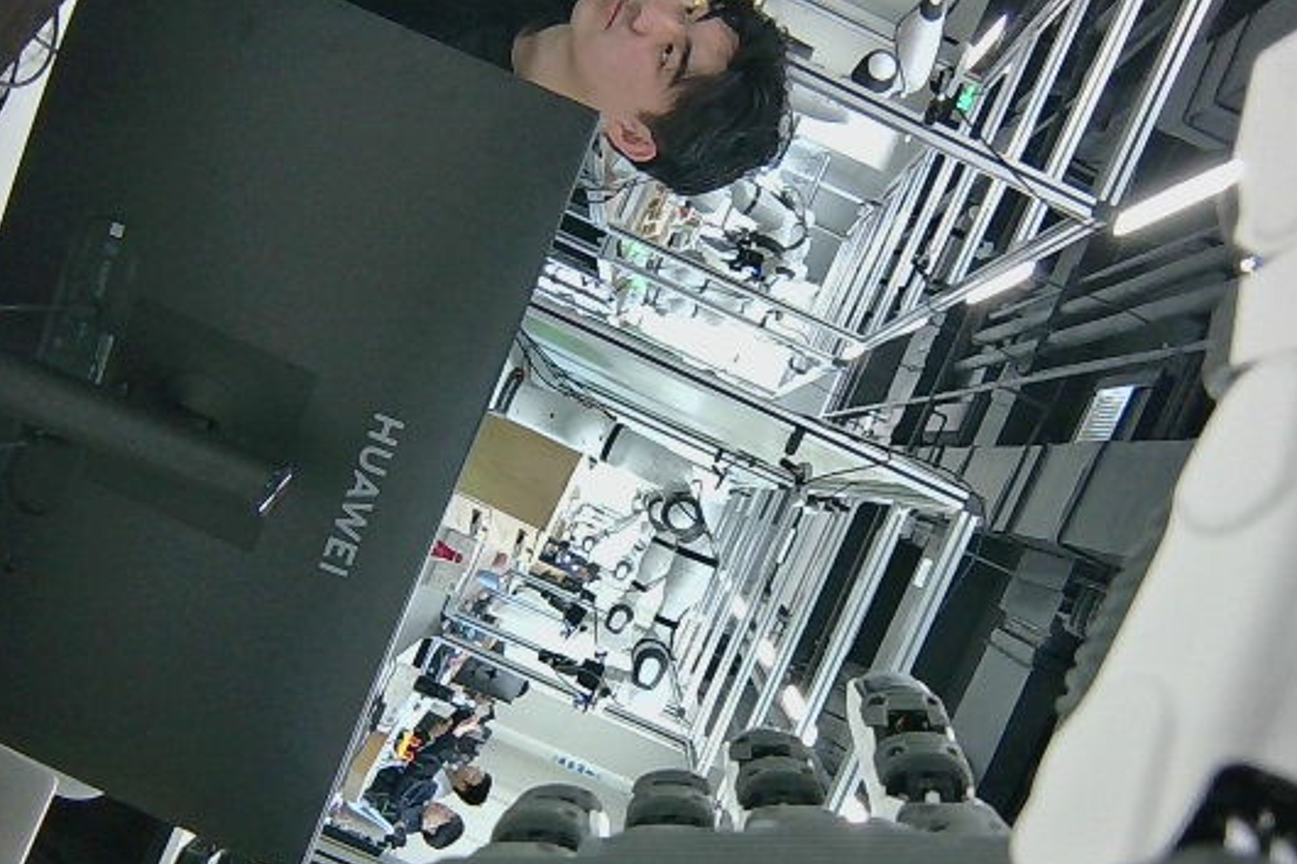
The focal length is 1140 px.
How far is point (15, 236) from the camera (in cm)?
69.1
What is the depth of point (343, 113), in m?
0.67
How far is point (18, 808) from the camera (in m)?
0.81
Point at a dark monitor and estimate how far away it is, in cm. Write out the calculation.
Position in the image: (287, 206)
Opposite edges: (67, 772), (356, 10)
Span in pixels = √((356 - 67)² + (772 - 10)²) = 815 px
Actual span ≈ 52.3 cm
Depth = focal length · actual span / span in pixels = 1140 · 52.3 / 815 = 73.2 cm
